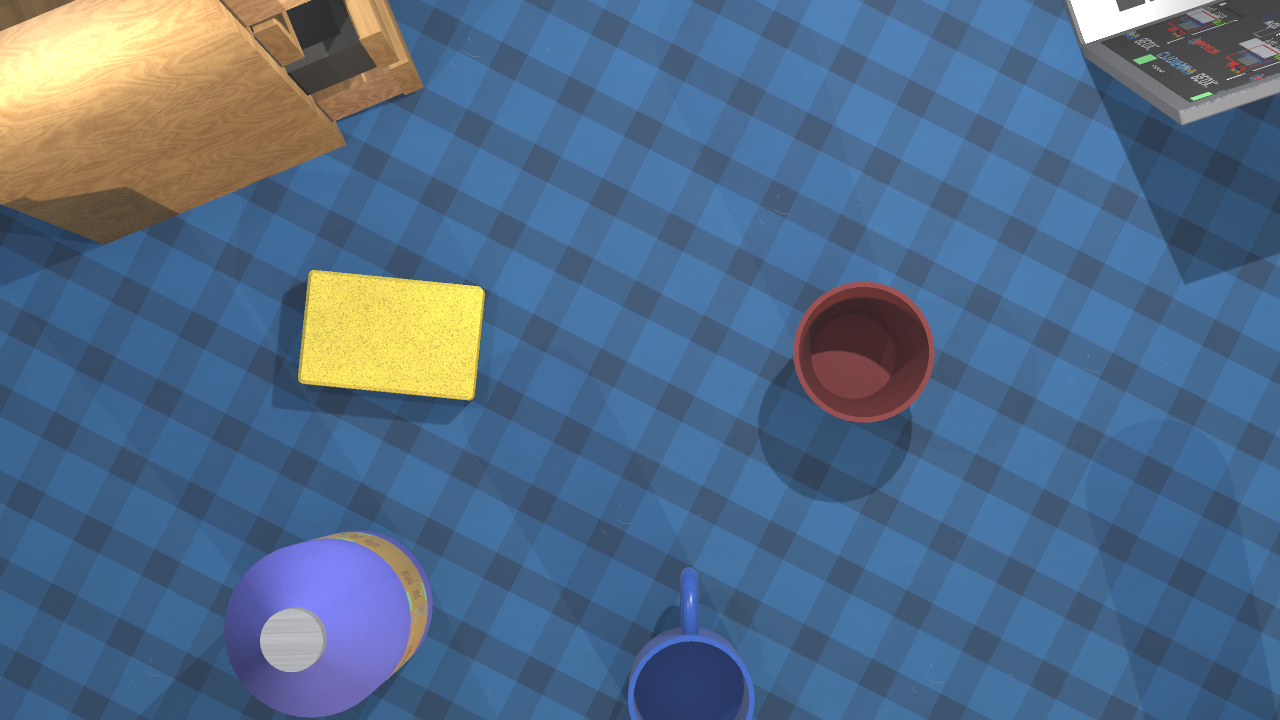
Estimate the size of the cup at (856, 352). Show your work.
Physical span ≈ 7.9 cm
Endpoints: (793, 352), (933, 352)
Apparent span = 933 − 793 = 140 px
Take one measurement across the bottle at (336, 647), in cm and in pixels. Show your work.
Physical span ≈ 8.5 cm
Endpoints: (305, 542), (354, 705)
Apparent span = √((354 − 305)² + (705 − 542)²) = 170 px
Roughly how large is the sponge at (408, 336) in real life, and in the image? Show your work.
Physical span ≈ 10.3 cm
Endpoints: (303, 326), (480, 344)
Apparent span = √((480 − 303)² + (344 − 326)²) = 178 px
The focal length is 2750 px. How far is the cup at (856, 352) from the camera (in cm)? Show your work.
Depth = focal length × physical span / apparent span = 2750 × 7.9 / 140 = 155.2 cm
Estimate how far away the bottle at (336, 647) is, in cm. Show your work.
Depth = focal length × physical span / apparent span = 2750 × 8.5 / 170 = 137.5 cm
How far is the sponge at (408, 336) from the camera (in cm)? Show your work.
Depth = focal length × physical span / apparent span = 2750 × 10.3 / 178 = 159.1 cm
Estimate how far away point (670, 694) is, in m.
1.62
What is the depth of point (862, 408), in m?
1.58
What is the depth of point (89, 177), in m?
1.39
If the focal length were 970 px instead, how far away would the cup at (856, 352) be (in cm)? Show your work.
Depth = focal length × physical span / apparent span = 970 × 7.9 / 140 = 54.7 cm
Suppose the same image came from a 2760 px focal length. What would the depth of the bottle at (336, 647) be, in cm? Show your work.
Depth = focal length × physical span / apparent span = 2760 × 8.5 / 170 = 138.0 cm
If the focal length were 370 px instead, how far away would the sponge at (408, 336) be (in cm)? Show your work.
Depth = focal length × physical span / apparent span = 370 × 10.3 / 178 = 21.4 cm
